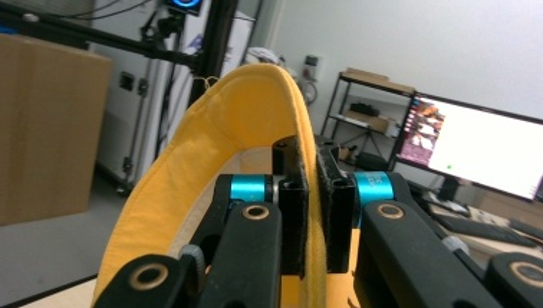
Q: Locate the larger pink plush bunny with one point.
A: Can't see any larger pink plush bunny.
Q: Estimate the distance from the camera to the yellow cloth at (x=183, y=173). Measure in cm. A rough figure will do.
A: 22
Q: What depth does the camera see point (x=289, y=22) at? Measure in cm. A rough figure will do.
A: 356
